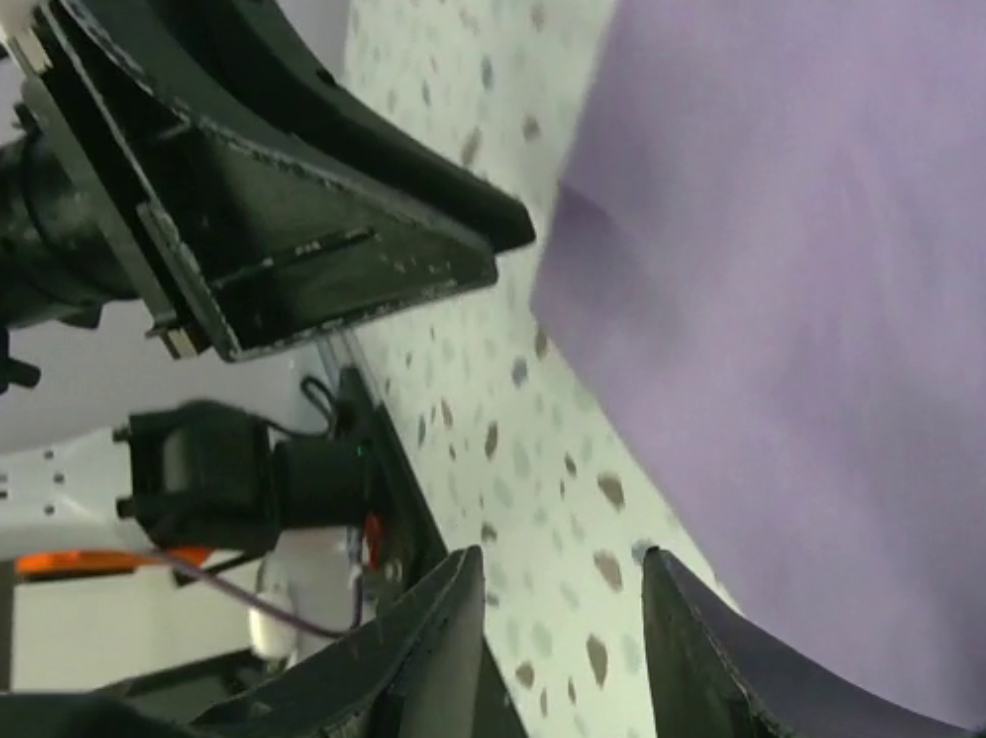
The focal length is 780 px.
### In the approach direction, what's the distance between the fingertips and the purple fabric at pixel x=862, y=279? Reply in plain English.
Only counting the approach direction, the purple fabric at pixel x=862, y=279 is forward of the fingertip plane by 7.6 cm.

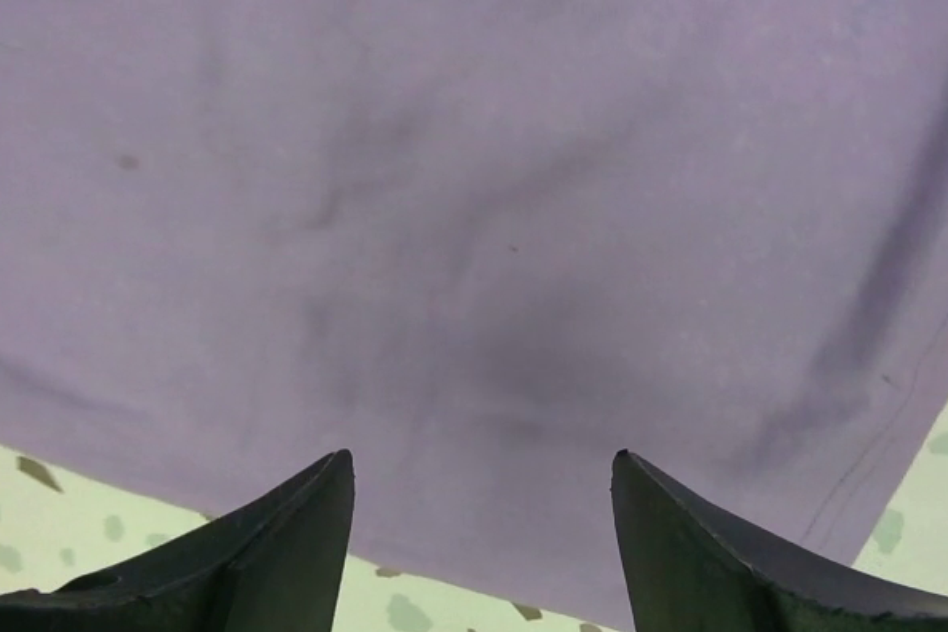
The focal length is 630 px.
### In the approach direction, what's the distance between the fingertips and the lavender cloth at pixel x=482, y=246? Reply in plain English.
Only counting the approach direction, the lavender cloth at pixel x=482, y=246 is forward of the fingertip plane by 6.8 cm.

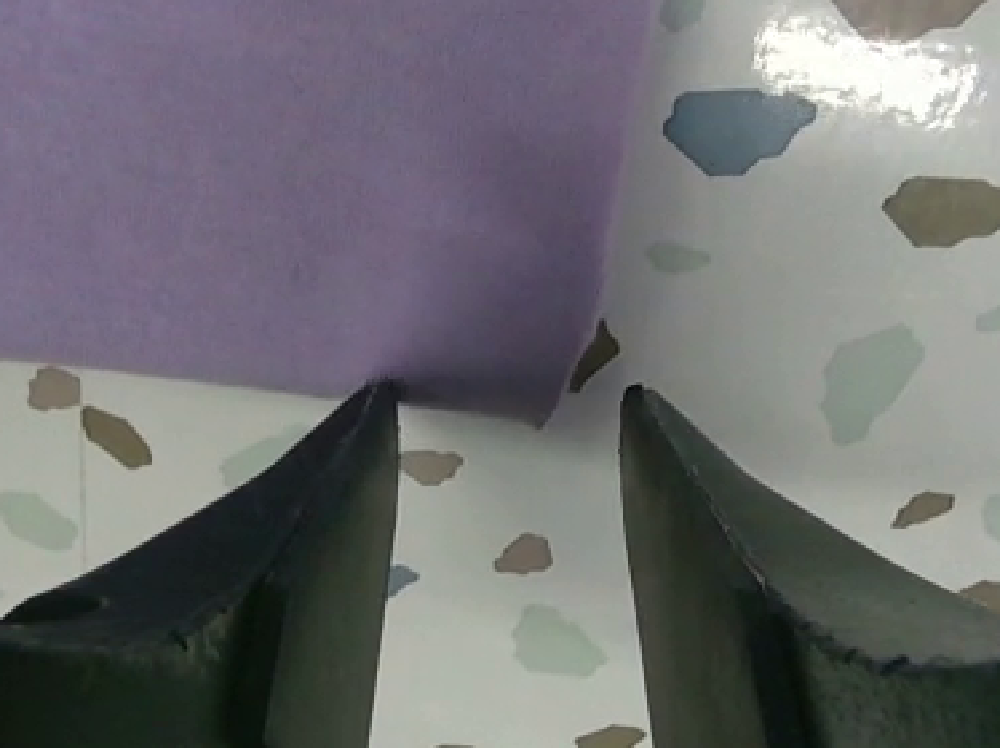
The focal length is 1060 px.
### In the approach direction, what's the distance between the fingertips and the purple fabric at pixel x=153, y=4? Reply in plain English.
Only counting the approach direction, the purple fabric at pixel x=153, y=4 is forward of the fingertip plane by 2.6 cm.

